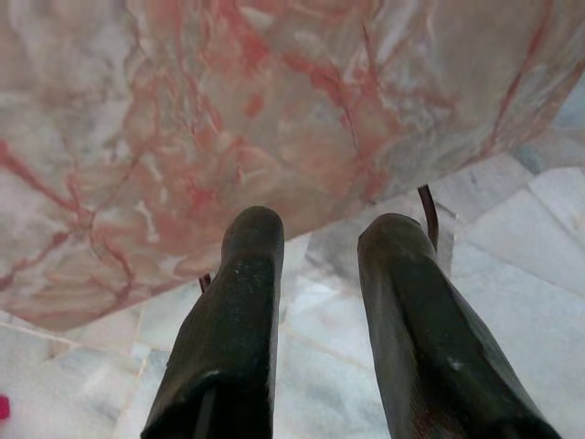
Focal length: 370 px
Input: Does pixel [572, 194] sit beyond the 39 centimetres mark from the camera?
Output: yes
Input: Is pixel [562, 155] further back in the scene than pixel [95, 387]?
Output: yes
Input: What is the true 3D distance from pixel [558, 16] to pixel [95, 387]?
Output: 96.7 centimetres
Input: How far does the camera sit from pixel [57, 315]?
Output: 50.0 centimetres
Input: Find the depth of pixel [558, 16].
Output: 45.8 centimetres
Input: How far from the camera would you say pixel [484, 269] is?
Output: 82.3 centimetres
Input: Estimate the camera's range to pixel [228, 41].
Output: 30.8 centimetres
